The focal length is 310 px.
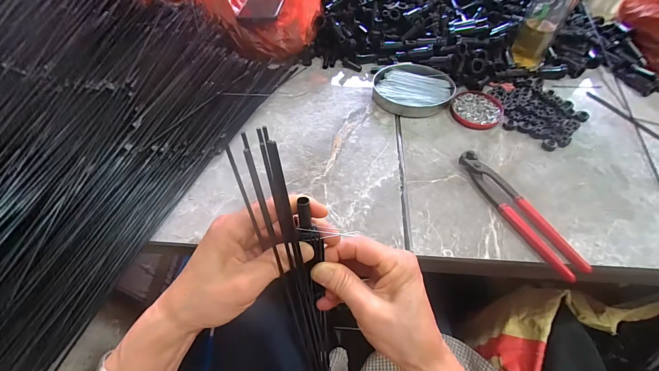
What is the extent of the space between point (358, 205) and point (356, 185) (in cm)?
3.1

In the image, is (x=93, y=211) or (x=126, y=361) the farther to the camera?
(x=93, y=211)

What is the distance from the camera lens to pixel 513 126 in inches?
19.46

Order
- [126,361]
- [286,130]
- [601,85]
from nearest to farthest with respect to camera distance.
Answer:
[126,361] → [286,130] → [601,85]

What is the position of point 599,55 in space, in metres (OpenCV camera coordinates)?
(0.497, -0.239, 0.571)

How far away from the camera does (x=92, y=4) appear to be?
481 millimetres

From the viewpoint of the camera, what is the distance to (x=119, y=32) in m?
0.484

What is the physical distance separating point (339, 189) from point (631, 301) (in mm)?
506

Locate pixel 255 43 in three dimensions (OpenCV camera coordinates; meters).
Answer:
(-0.135, -0.259, 0.567)

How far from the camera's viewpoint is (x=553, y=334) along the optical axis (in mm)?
497

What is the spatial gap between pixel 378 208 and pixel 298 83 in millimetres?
291

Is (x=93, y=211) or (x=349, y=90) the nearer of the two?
(x=93, y=211)

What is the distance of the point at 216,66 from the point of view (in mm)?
515

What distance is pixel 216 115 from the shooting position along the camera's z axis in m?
0.480

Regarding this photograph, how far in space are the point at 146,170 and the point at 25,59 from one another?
21.1 centimetres

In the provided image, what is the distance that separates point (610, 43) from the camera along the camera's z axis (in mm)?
595

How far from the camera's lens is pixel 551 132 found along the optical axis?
1.568 feet

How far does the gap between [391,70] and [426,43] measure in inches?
3.04

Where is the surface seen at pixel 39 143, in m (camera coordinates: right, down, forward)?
(-0.367, -0.053, 0.391)

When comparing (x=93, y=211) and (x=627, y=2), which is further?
(x=627, y=2)

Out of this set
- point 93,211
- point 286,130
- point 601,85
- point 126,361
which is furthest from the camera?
point 601,85

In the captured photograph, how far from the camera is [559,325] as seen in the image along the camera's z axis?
0.504m

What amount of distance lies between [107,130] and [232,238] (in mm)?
319
